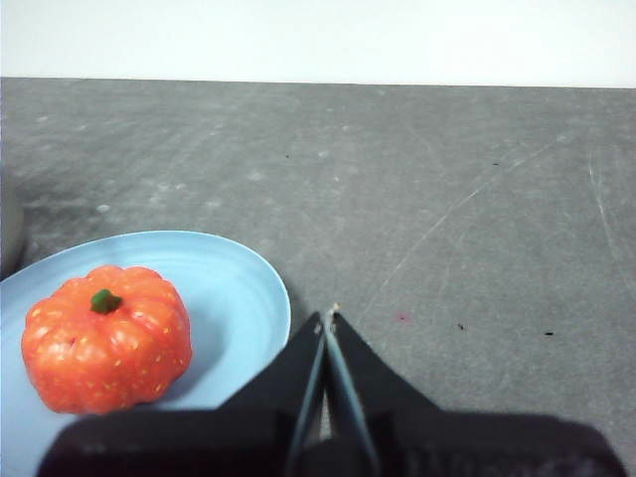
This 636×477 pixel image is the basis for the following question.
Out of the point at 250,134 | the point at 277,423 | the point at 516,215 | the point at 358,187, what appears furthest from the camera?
the point at 250,134

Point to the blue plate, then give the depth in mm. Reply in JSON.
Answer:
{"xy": [239, 288], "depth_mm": 310}

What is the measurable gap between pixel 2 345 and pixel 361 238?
0.253 m

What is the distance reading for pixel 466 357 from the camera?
265 millimetres

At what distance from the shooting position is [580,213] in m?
0.389

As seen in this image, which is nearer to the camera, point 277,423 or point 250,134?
point 277,423

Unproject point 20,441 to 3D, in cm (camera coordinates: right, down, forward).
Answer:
(-15.3, 10.2, 22.3)

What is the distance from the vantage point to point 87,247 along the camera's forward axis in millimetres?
323

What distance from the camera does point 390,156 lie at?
493 mm

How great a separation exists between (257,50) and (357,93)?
184 mm

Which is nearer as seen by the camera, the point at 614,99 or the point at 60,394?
the point at 60,394

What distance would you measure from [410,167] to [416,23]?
0.320 meters

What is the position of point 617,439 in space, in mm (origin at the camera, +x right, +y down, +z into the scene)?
(144, 100, 221)

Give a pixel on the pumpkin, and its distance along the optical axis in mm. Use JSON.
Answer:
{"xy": [107, 338], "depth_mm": 210}

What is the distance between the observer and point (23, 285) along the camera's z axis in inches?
11.70

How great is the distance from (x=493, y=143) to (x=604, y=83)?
30.7cm

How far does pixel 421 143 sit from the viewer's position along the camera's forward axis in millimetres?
519

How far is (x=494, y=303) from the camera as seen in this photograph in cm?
30.1

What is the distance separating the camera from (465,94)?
2.177 ft
